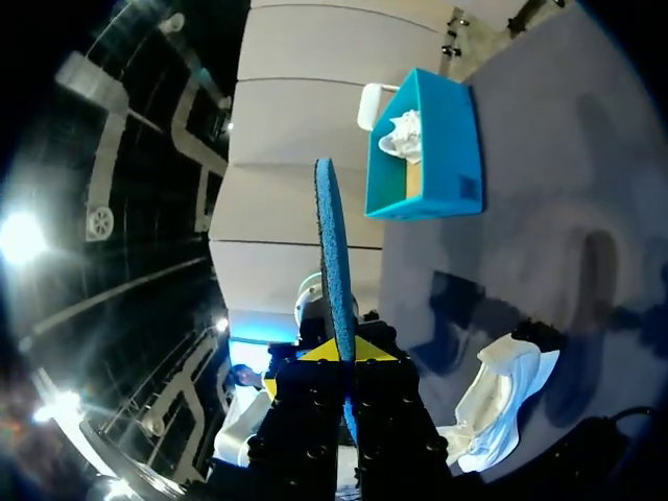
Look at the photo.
<question>The shoe located at (501, 397) is how far from the camera? Answer in a sentence.</question>
<answer>The shoe located at (501, 397) sits about 22.7 centimetres away.</answer>
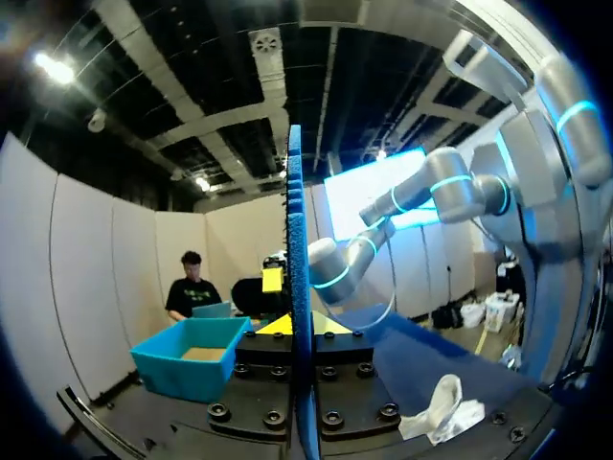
<question>Point (152, 334) is how far from the camera? Answer in a sentence.</question>
<answer>Point (152, 334) sits about 158.0 centimetres away.</answer>
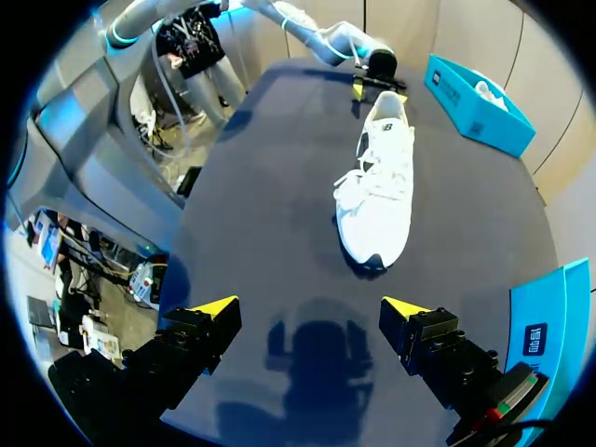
<question>Point (183, 250) is how far from the camera? Answer in a sentence.</question>
<answer>Point (183, 250) sits about 29.5 centimetres away.</answer>
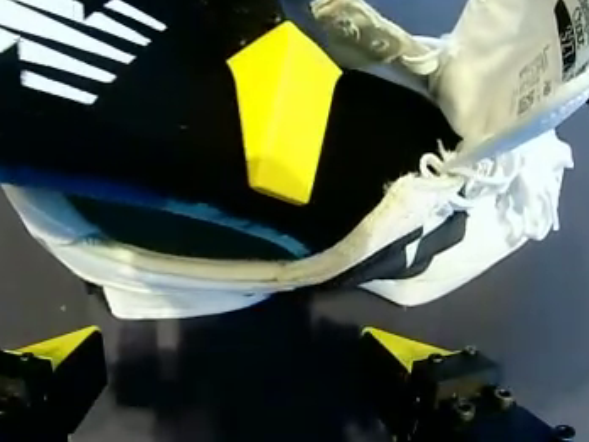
<question>Point (187, 319) is how far from the camera? Answer in a sentence.</question>
<answer>Point (187, 319) sits about 17.5 centimetres away.</answer>
